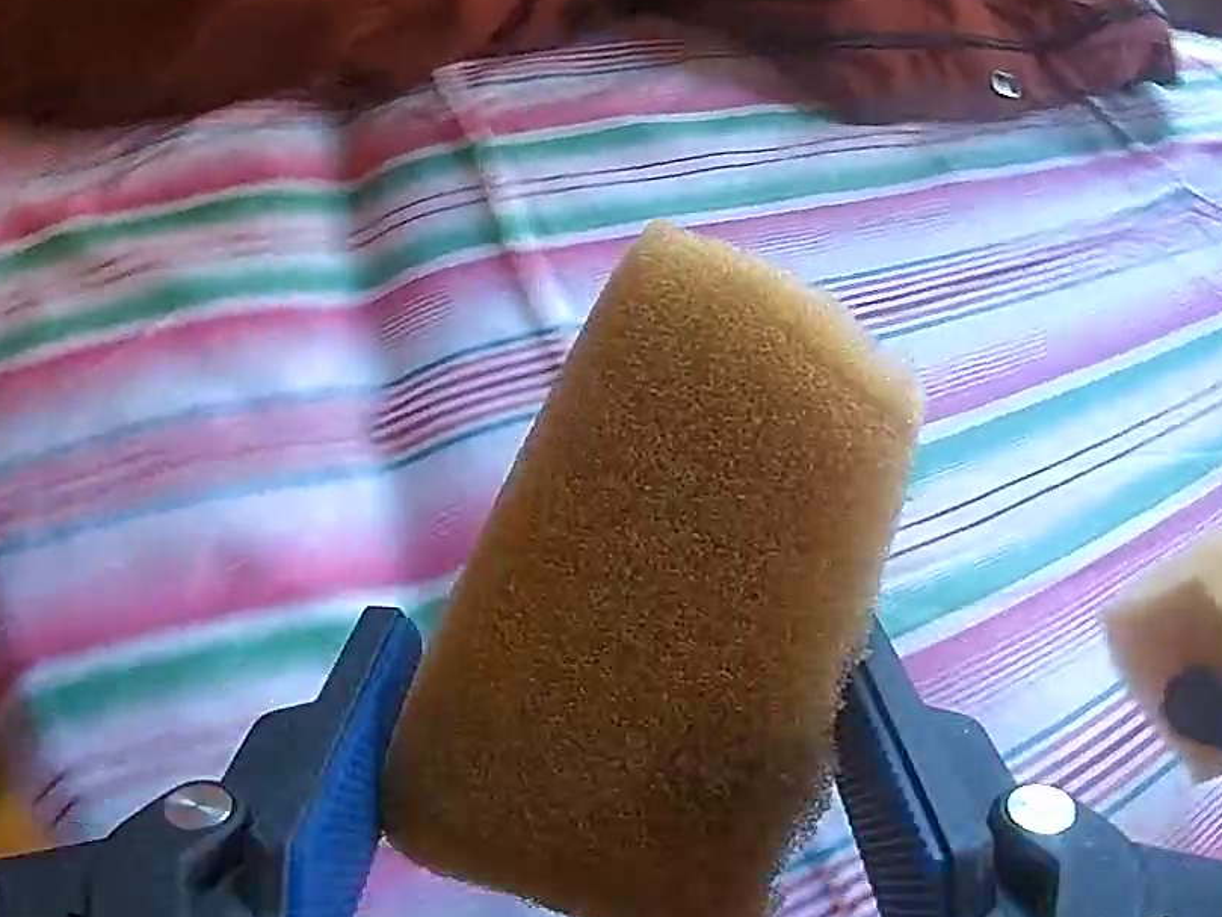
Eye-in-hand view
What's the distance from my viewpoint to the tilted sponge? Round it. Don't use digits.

Four inches

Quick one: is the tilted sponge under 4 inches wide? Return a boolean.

True

